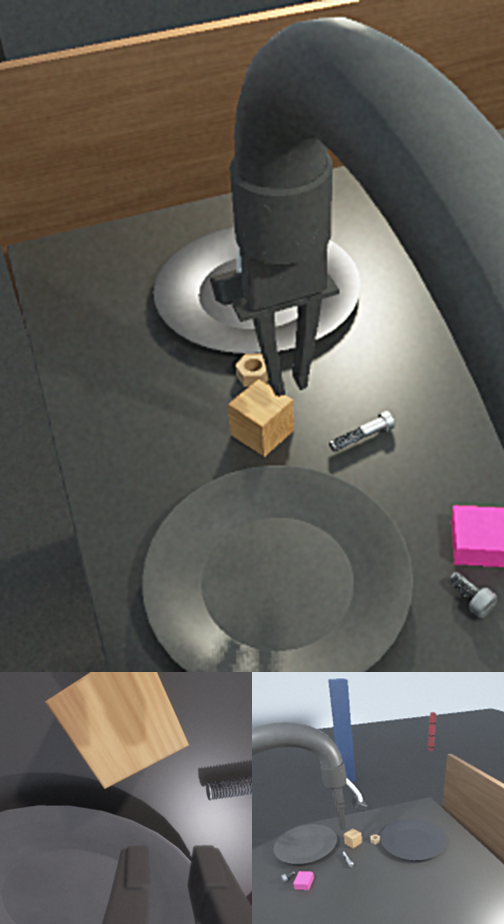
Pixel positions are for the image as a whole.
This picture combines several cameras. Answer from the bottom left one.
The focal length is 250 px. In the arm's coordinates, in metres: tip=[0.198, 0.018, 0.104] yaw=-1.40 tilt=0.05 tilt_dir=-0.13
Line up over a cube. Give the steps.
Cube: pixel (119, 722)
Going straight down, the gripper lands at: (151, 766)
Gap right in the picture: about -0.017 m
Gap up in the picture: about 0.036 m
Picture right, in the arm's axes = (cos(yaw), sin(yaw)) = (cos(-1.40), sin(-1.40)) = (0.170, -0.985)
Picture up, in the arm's axes = (-sin(yaw), cos(yaw)) = (0.985, 0.170)
Move = gap right * picture right + gap up * picture up = -0.017 * (0.170, -0.985) + 0.036 * (0.985, 0.170) = (0.033, 0.023) m
Target = tip + move = (0.198, 0.018) + (0.033, 0.023) = (0.231, 0.041) m
Distance to move = sqrt(0.033^2 + 0.023^2) = 0.040 m
Lined up before the move (within 0.02 m)? 0.040 >= 0.02, so no
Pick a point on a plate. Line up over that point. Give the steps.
Plate: pixel (62, 879)
Going straight down, the gripper lands at: (151, 766)
Gap right in the picture: about -0.072 m
Gap up in the picture: about -0.096 m
Picture right, in the arm's axes = (cos(yaw), sin(yaw)) = (cos(-1.40), sin(-1.40)) = (0.170, -0.985)
Picture up, in the arm's axes = (-sin(yaw), cos(yaw)) = (0.985, 0.170)
Move = gap right * picture right + gap up * picture up = -0.072 * (0.170, -0.985) + (-0.096) * (0.985, 0.170) = (-0.107, 0.055) m
Target = tip + move = (0.198, 0.018) + (-0.107, 0.055) = (0.091, 0.073) m
Distance to move = sqrt((-0.107)^2 + 0.055^2) = 0.120 m
Lined up before the move (within 0.02 m)? 0.120 >= 0.02, so no
